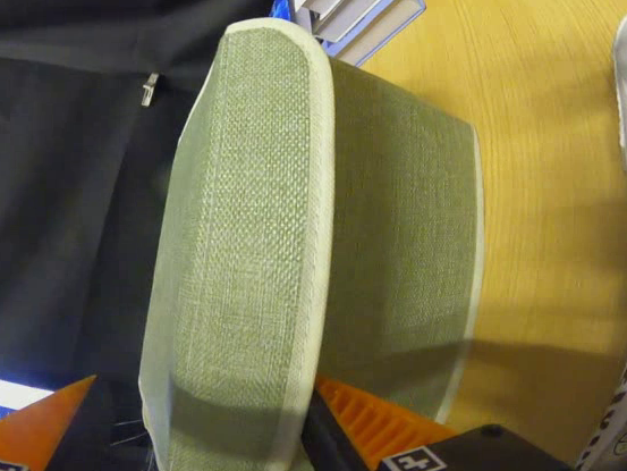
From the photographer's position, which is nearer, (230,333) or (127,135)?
(230,333)

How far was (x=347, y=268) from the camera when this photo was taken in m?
0.180

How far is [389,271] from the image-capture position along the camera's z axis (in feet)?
0.637

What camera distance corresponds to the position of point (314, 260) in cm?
11.6

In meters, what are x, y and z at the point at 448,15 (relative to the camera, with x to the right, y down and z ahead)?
(0.146, -0.224, 0.272)

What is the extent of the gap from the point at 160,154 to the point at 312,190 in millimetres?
920

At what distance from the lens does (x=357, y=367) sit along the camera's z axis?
0.181 m

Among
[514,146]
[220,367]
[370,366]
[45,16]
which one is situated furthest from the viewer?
[45,16]

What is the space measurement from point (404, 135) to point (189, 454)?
0.210 m

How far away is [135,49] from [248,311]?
3.371 feet

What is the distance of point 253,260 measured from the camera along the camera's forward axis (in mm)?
117

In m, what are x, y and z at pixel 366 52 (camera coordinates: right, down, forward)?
(0.075, -0.230, 0.373)

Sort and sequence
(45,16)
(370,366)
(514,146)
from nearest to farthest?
(370,366) → (514,146) → (45,16)

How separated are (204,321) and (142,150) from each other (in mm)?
930

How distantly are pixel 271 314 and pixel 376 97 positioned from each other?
0.156 m

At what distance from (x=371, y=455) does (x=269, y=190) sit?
3.86 inches

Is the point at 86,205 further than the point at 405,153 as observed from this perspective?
Yes

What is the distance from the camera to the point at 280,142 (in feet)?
0.397

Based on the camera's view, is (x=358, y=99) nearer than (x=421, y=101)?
Yes

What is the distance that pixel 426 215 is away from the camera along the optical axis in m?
0.213

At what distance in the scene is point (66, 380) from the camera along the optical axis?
81.0 centimetres

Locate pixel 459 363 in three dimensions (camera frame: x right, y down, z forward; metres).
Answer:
(0.105, 0.096, 0.226)

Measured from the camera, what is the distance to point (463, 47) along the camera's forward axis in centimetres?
26.1
